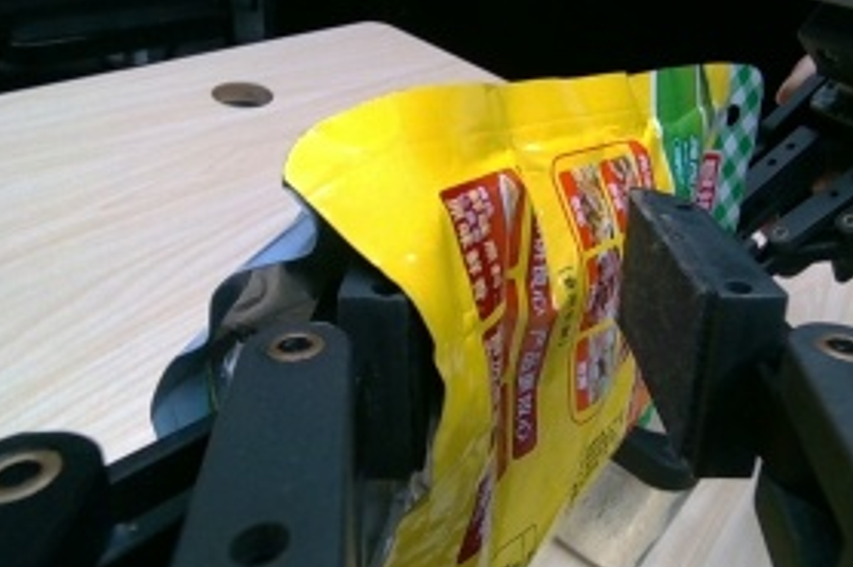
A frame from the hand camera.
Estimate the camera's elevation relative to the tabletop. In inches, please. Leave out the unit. 10.5
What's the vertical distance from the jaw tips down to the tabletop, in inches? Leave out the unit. 8.0
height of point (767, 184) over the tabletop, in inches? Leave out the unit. 6.3
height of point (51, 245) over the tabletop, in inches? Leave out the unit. 0.0
